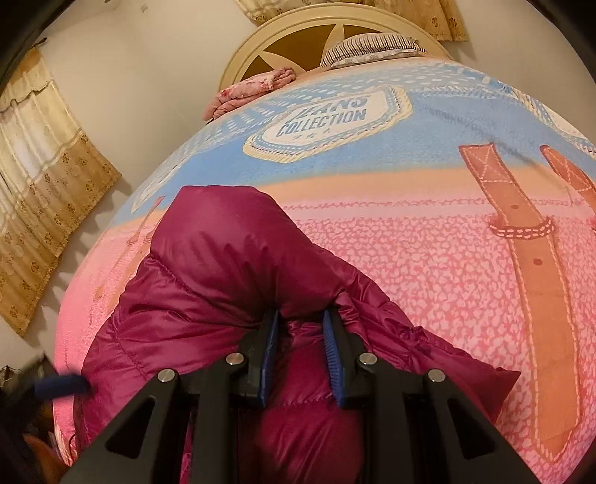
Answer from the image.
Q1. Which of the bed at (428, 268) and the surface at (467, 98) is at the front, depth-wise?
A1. the bed at (428, 268)

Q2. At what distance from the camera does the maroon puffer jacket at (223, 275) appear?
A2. It's 8.7 cm away.

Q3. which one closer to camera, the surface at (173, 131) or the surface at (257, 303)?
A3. The surface at (257, 303) is closest.

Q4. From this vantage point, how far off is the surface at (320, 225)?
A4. 17.6 cm from the camera.

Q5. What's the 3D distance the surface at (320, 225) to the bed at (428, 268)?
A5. Close to 8.8 cm.

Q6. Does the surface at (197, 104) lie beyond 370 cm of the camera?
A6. No.

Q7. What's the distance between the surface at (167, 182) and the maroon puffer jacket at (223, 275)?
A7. Just about 58.5 cm.

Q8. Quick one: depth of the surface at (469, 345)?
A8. Maybe 8.3 cm.

